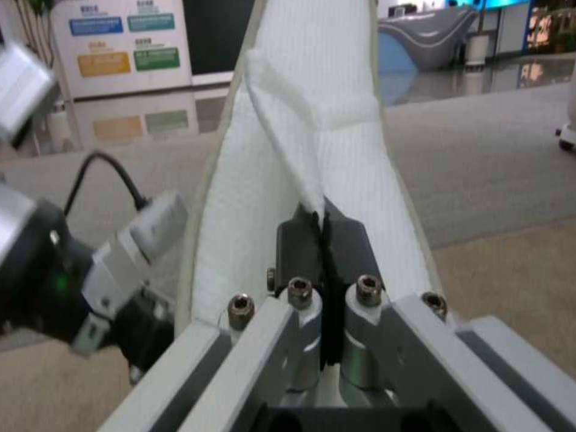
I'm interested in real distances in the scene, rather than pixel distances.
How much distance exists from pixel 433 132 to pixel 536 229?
119.6 cm

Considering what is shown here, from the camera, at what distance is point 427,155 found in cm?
167.1

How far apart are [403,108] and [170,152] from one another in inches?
84.38

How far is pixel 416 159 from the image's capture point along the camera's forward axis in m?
1.644

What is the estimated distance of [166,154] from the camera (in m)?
2.117

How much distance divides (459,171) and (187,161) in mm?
1594

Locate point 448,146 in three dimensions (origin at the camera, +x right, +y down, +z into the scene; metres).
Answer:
(0.985, -0.321, 1.791)

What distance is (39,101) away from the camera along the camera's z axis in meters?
0.166

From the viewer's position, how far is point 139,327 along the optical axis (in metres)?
0.173

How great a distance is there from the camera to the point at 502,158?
154.8 cm

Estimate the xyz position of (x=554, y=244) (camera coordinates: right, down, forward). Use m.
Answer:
(0.813, 0.065, 0.888)

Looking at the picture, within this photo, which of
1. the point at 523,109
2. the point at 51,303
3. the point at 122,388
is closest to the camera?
the point at 51,303

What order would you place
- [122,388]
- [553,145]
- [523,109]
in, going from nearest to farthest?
[122,388] → [553,145] → [523,109]

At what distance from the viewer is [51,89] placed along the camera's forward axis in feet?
0.558

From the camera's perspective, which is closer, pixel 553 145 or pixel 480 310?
pixel 480 310

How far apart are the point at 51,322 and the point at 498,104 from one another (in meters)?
3.436

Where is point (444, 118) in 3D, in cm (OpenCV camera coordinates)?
(129.0, -60.6, 241.8)

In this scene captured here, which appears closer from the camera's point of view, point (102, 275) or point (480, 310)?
point (102, 275)

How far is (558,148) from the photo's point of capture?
5.259 feet

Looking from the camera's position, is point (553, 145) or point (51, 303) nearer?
point (51, 303)

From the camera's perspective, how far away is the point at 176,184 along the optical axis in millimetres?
1570

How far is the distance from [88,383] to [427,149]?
1.808 metres

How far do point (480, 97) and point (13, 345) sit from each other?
391.1 centimetres
